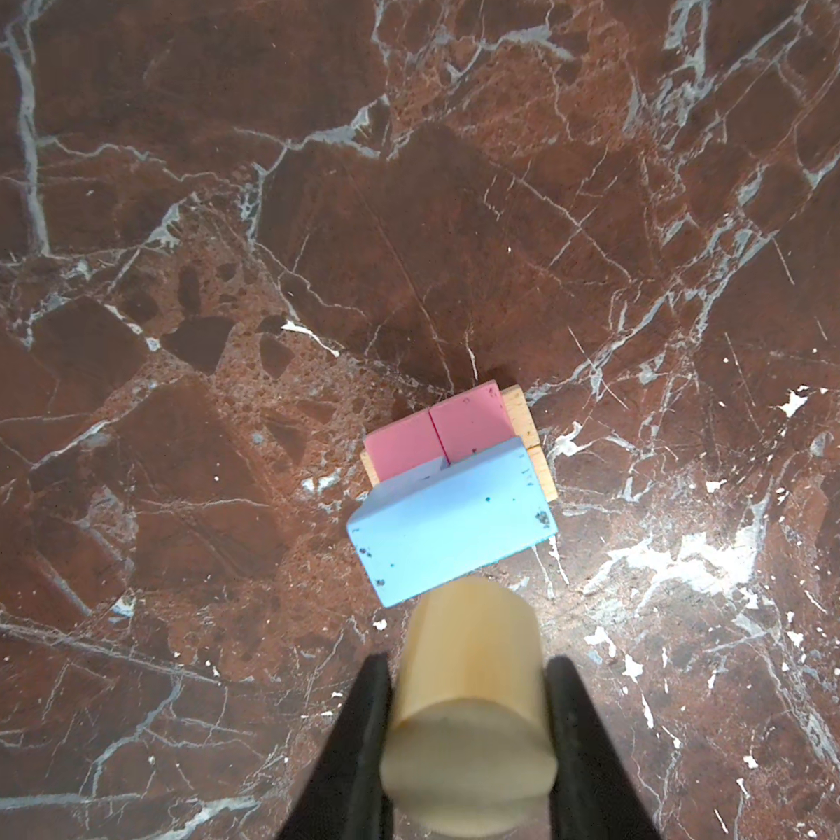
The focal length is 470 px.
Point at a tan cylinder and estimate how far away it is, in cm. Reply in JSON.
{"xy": [467, 762], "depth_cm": 7.9}
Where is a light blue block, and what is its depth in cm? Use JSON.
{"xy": [439, 520], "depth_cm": 14.6}
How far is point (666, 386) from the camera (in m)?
0.216
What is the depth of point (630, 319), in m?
0.211
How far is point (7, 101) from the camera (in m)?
0.194
